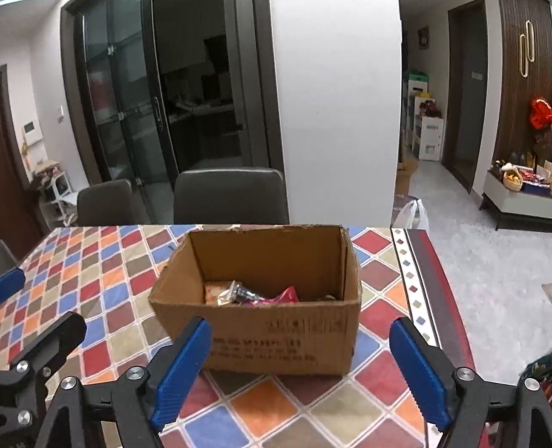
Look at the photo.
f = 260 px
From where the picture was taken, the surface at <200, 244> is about 38.9 centimetres away.
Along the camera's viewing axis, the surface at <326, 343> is 26.0 centimetres out.
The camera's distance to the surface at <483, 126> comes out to 175.6 centimetres.
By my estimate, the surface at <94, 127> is 152.3 centimetres from the camera.
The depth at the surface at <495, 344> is 85.7 centimetres.
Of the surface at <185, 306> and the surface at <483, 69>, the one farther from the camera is the surface at <483, 69>.
